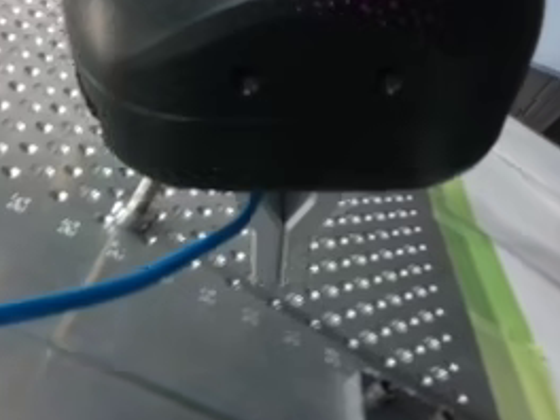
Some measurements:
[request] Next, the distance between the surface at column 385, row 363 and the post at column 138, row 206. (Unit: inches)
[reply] 5.1 inches
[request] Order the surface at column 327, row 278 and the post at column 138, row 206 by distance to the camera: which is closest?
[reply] the post at column 138, row 206
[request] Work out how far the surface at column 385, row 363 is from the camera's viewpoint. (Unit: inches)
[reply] 11.3 inches
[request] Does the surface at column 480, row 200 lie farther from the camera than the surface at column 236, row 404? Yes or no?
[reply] yes
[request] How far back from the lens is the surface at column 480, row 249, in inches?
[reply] 17.9 inches
